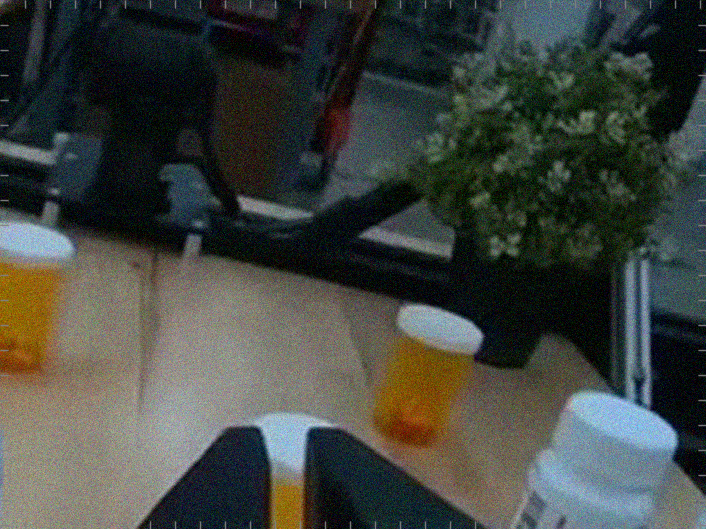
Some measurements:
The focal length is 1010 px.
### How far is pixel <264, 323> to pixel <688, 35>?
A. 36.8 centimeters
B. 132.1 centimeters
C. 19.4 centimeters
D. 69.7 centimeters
A

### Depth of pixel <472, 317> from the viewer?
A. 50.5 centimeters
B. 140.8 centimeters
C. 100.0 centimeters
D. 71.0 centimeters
D

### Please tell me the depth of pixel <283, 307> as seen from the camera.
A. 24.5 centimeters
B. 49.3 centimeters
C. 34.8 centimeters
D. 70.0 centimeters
D

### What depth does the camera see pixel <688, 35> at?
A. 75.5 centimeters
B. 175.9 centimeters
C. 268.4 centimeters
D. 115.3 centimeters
A

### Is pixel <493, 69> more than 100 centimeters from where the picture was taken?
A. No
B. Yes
A

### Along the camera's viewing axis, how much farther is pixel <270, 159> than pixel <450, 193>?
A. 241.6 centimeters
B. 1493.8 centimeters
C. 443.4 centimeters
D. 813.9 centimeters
A

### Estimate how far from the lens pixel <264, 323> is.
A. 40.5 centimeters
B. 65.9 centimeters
B

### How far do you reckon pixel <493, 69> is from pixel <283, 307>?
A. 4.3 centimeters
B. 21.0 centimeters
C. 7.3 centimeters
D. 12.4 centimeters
B

